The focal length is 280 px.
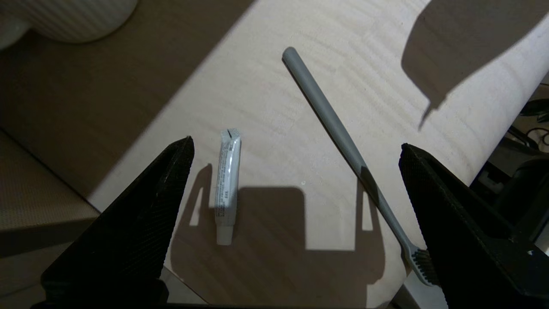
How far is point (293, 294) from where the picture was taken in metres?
0.181

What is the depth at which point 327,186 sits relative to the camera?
18.9 centimetres

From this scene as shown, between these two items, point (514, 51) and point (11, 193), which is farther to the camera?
point (514, 51)

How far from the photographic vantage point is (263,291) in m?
0.182

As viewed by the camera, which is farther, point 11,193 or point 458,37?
point 458,37

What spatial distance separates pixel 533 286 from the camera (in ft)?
0.199

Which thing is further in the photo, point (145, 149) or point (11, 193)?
point (145, 149)

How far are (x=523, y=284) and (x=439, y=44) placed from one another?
0.184 metres

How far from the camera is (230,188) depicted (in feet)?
0.601

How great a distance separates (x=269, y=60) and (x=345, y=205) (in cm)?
11.3

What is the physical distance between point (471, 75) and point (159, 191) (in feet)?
0.706

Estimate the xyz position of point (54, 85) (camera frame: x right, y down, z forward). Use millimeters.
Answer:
(-164, -53, 204)

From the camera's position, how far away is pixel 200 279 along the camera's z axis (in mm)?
184

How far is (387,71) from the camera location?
0.637ft

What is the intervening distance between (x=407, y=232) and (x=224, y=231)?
119mm

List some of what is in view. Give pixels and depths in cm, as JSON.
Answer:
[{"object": "grey toothbrush", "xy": [342, 150], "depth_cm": 18.7}, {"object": "small white tube", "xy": [226, 189], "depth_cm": 18.2}]

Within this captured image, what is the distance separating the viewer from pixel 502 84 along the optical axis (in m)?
0.196

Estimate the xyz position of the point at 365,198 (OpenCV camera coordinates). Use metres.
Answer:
(0.060, 0.027, 0.186)
